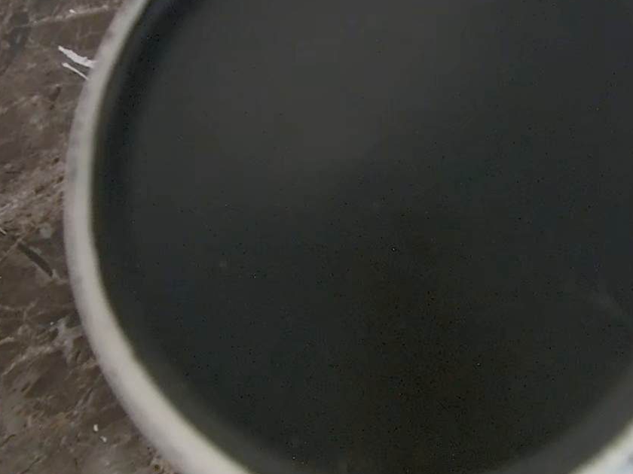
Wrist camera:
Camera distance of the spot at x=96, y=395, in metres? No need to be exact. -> Approximately 0.17 metres.
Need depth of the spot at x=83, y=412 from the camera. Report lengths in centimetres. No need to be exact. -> Approximately 17 centimetres.
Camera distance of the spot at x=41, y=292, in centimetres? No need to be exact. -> Approximately 18 centimetres.
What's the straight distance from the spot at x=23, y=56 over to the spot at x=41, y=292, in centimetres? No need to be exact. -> Approximately 8 centimetres.
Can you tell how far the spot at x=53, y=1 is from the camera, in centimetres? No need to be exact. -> Approximately 19 centimetres.
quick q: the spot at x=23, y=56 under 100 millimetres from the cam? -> No.
